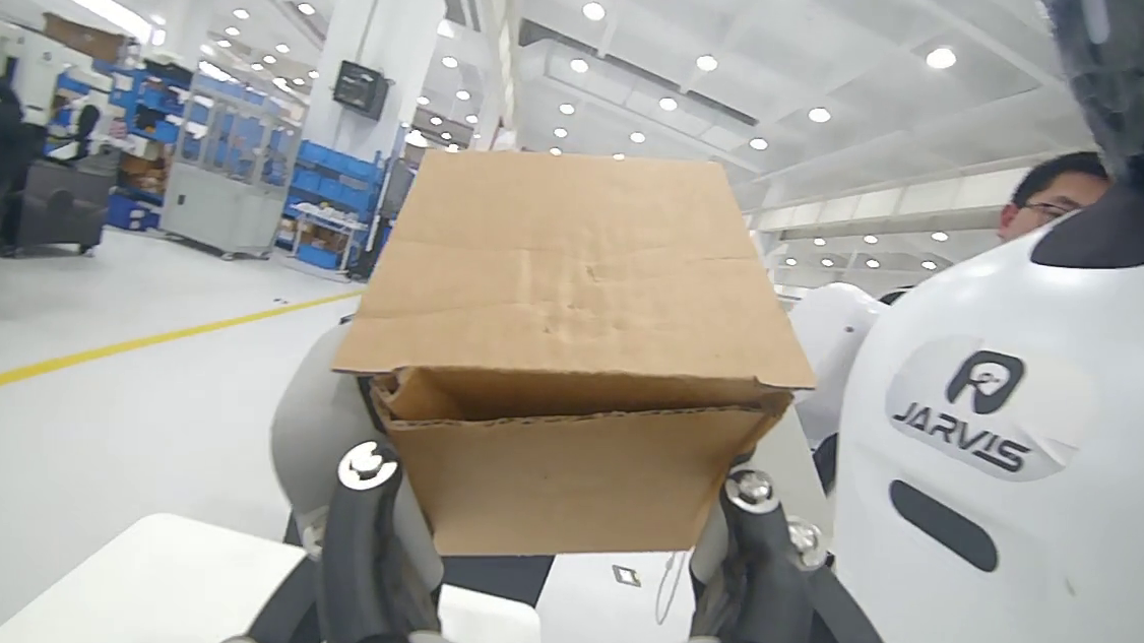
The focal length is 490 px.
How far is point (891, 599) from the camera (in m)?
0.268
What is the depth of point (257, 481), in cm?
197.1
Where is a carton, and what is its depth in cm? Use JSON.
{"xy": [569, 299], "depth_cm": 9.2}
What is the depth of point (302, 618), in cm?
8.1
